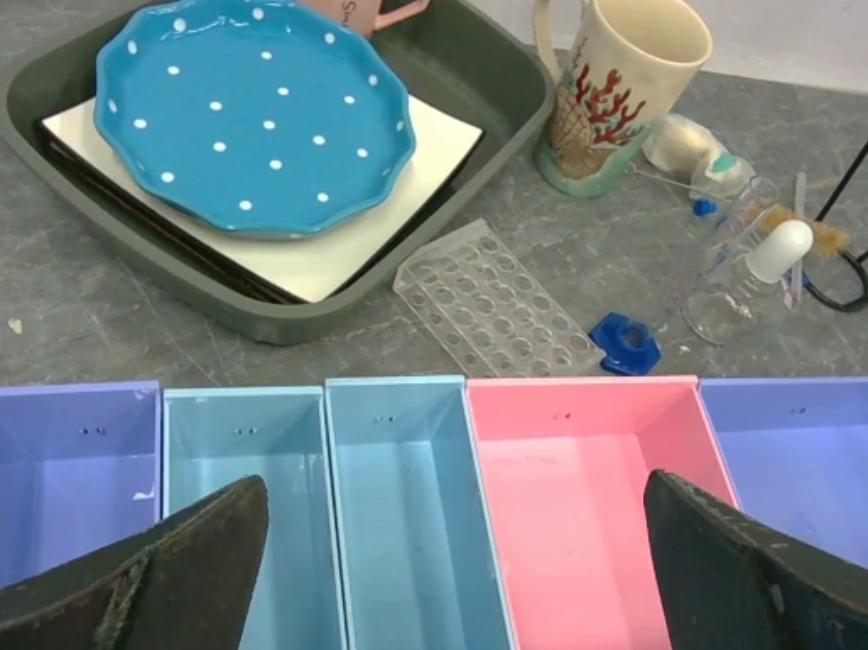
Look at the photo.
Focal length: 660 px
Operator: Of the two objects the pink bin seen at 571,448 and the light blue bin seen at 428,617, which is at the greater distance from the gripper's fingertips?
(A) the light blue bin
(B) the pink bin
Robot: B
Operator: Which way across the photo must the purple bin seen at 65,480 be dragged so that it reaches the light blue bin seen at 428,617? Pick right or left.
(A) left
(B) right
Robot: B
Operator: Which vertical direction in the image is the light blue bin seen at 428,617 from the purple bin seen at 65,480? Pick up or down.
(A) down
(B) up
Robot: A
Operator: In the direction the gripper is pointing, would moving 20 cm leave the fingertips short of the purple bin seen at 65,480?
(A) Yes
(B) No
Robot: B
